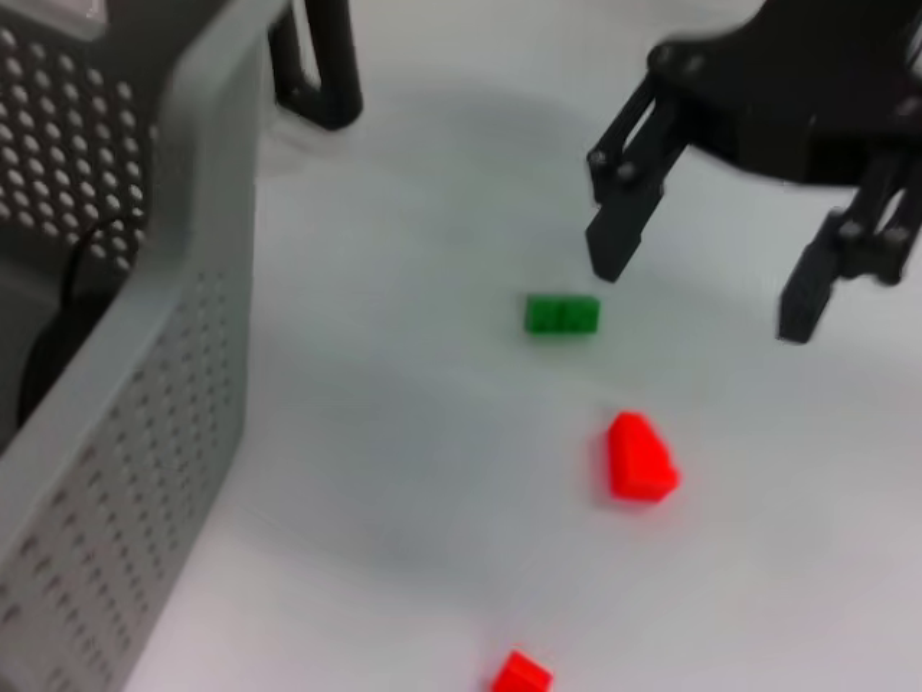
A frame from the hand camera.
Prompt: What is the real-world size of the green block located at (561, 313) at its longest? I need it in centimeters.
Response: Approx. 3.3 centimeters

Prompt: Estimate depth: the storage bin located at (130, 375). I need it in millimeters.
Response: Approx. 164 millimeters

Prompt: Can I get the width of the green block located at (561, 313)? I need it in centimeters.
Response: Approx. 1.8 centimeters

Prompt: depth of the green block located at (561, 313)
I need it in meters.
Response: Approx. 0.383 meters

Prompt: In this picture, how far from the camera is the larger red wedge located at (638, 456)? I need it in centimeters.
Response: Approx. 34.0 centimeters

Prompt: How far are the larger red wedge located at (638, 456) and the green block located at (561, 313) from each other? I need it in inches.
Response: Approx. 3.0 inches

